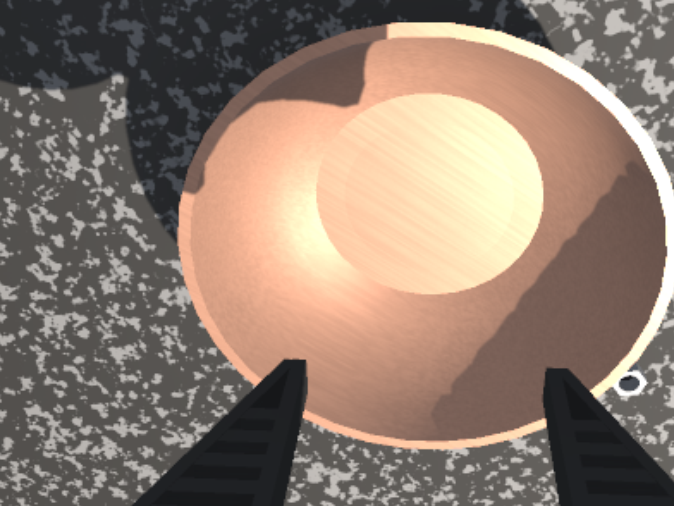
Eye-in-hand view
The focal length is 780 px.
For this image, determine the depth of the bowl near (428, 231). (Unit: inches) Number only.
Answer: 8.7
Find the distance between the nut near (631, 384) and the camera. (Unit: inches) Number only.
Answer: 9.6
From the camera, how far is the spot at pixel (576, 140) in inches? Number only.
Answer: 7.5
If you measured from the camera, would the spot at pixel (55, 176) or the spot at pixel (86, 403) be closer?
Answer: spot at pixel (55, 176)
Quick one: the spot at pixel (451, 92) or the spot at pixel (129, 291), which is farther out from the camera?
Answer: spot at pixel (129, 291)
